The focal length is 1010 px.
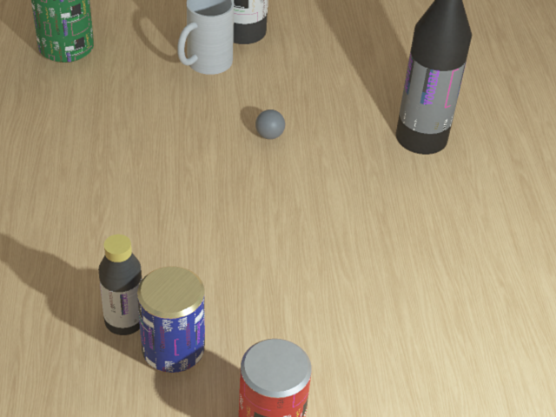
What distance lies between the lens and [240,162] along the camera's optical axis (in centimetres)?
141.9

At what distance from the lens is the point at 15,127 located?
1448mm

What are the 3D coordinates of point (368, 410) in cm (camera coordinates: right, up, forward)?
(10.2, -22.8, 114.6)

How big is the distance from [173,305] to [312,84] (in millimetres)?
564

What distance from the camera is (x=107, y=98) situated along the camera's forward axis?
150.2 cm

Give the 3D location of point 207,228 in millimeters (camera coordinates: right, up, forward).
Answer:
(-93, -26, 1329)

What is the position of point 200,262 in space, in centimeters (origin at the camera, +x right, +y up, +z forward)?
(-9.9, -6.9, 128.6)

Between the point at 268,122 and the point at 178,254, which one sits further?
the point at 268,122

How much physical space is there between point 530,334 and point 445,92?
0.348 m

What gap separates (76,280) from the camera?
1.256 m

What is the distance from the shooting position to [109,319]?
1186 millimetres

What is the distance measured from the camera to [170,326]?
109.9 centimetres

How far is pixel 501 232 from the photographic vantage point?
1351 mm

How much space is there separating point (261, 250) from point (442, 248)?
236 millimetres

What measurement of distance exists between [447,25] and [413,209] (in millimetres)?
248

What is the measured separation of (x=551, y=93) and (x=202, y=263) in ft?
2.081

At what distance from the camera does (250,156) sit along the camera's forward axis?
142.9 cm

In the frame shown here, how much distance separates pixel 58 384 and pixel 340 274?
37.6cm

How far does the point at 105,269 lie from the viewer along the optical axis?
1.132 meters
